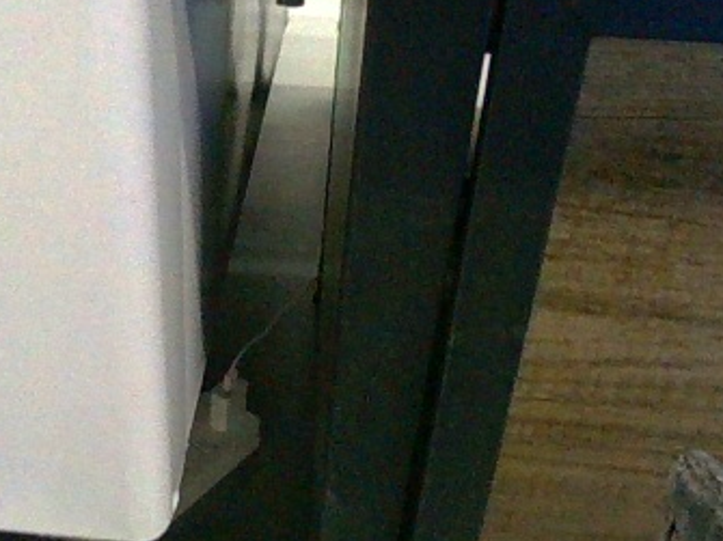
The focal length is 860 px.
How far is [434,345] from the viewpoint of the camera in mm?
368

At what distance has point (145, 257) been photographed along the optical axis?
0.991 feet

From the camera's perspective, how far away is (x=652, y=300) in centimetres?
37.2

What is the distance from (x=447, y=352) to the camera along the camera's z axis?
0.36 meters

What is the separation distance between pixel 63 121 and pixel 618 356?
0.826ft

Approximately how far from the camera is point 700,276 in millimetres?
367

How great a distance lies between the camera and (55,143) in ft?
0.88

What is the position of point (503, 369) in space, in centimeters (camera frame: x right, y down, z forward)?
(5.9, 4.2, 37.0)

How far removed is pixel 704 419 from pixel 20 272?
0.30 metres

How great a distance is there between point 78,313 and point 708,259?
24.8cm

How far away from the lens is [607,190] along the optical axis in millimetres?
346

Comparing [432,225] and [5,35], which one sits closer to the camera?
[5,35]

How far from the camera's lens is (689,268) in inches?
14.35

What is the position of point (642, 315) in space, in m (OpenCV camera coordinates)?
(0.115, 0.019, 0.375)

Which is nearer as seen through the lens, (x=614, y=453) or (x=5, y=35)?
(x=5, y=35)

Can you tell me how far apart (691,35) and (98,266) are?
0.709ft

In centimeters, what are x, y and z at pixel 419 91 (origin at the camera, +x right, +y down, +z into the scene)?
(1.9, -6.2, 30.7)

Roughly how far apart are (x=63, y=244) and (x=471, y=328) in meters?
0.17

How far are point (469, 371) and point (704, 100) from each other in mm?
136

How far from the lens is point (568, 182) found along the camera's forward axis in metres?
0.34
